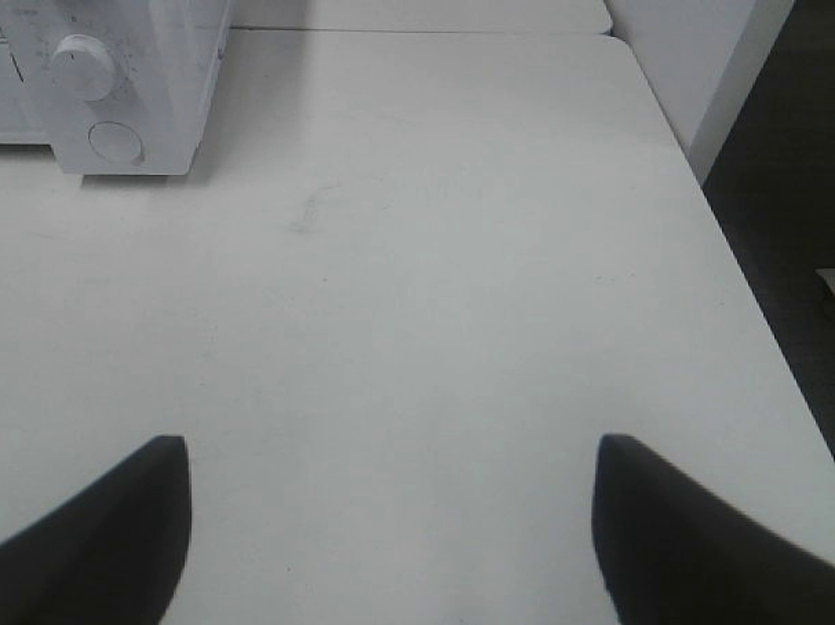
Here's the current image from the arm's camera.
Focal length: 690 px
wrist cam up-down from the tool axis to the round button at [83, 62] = up by 5.9 centimeters
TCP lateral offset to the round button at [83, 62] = left by 18.3 centimeters
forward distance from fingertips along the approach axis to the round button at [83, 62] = 35.2 centimeters
